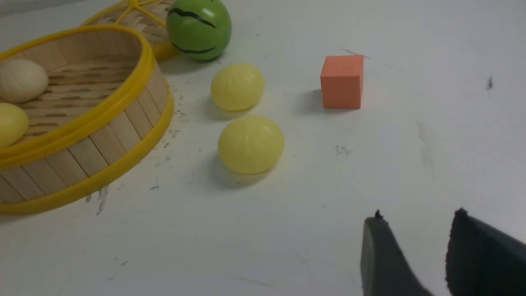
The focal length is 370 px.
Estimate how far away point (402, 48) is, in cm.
39.0
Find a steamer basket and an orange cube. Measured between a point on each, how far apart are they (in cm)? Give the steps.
Steamer basket: at (101, 113), depth ~ 30.0 cm
Orange cube: at (342, 72), depth ~ 32.0 cm
Offset across the image ~ 20.1 cm
Depth offset = 32.0 - 30.0 = 2.0 cm
Distance = sqrt(offset across the image**2 + depth offset**2) = sqrt(20.1**2 + 2.0**2) = 20.2 cm
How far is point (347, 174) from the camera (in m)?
0.28
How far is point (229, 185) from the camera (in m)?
0.30
